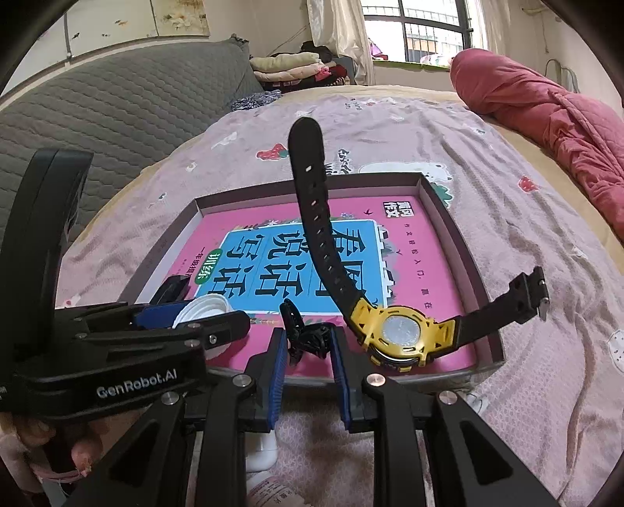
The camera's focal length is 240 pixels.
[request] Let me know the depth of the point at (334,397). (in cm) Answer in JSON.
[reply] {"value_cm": 12.8}
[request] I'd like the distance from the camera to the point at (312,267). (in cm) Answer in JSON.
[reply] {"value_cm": 20.5}
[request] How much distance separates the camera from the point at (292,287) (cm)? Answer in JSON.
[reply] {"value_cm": 19.2}
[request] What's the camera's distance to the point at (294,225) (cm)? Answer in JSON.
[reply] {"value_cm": 25.4}
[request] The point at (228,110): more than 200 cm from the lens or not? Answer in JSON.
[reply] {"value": false}
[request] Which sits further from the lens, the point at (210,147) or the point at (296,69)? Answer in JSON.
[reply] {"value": "point at (296,69)"}
